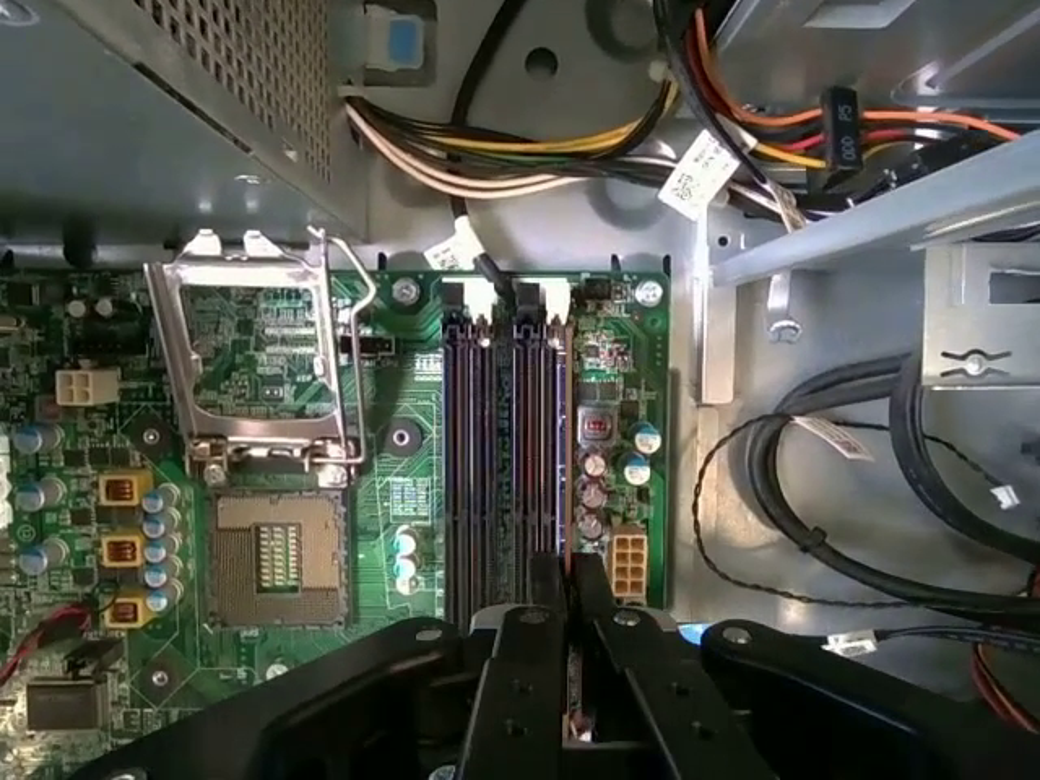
> Do you know how wide the processor socket is?
A. 2.9 in
B. 5.3 in
C. 0.9 in
D. 1.6 in
D
> At what distance from the camera does the ram appear?
A. 3.7 in
B. 7.3 in
C. 1.9 in
B
